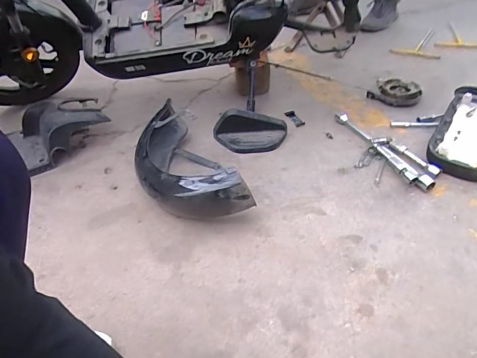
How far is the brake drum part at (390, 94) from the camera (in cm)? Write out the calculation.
Opposite edges: (367, 90), (419, 101)
Physical span: about 16.4 cm
Apparent span = sqrt((419 - 367)^2 + (101 - 90)^2) = 53 px
Focal length: about 340 px
Depth = focal length * physical span / apparent span = 340 * 16.4 / 53 = 105.2 cm
